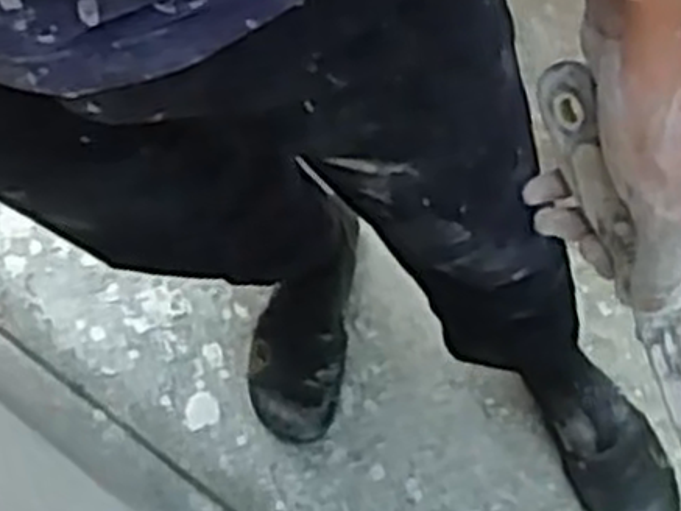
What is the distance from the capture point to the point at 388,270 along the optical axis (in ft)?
4.646

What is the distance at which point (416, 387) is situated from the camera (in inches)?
53.95

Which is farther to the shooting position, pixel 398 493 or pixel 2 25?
pixel 398 493

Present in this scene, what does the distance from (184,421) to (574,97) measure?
0.952 metres

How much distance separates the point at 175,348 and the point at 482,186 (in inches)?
28.77

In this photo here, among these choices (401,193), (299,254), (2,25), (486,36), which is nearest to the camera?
(2,25)

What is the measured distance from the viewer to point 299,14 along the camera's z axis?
1.730 ft

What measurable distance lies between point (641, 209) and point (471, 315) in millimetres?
752

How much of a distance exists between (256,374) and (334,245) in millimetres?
178

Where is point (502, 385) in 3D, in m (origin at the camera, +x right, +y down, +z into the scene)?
(0.193, 0.155, 1.366)

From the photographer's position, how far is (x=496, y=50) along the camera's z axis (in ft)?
2.185

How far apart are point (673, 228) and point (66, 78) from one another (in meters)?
0.258

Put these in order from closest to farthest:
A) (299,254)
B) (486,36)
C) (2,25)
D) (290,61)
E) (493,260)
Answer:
(2,25) < (290,61) < (486,36) < (493,260) < (299,254)

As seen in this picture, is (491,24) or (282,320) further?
(282,320)

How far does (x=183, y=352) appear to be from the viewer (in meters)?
1.387

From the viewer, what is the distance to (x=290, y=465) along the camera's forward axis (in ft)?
4.388

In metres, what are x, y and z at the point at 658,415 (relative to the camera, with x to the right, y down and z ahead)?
(0.367, 0.184, 1.320)

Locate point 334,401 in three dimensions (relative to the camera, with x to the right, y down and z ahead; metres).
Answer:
(-0.007, 0.170, 1.351)

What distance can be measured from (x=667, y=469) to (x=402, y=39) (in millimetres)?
866

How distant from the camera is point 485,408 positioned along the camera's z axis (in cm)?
136.0

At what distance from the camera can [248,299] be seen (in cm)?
139.2

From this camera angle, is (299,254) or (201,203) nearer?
(201,203)

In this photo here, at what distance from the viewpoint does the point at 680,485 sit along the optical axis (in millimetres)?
1320
